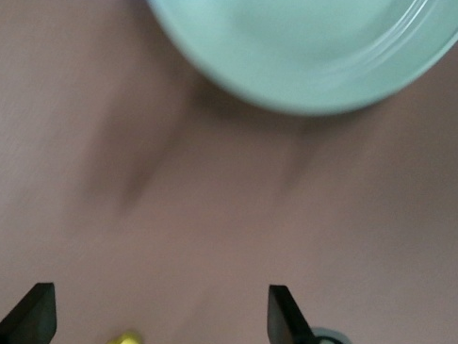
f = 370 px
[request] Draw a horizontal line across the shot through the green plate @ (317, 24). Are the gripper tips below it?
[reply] yes
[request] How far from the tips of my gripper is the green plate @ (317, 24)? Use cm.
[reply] 16.4
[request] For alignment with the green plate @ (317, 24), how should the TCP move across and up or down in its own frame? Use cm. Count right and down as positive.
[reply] [8.3, -13.0]
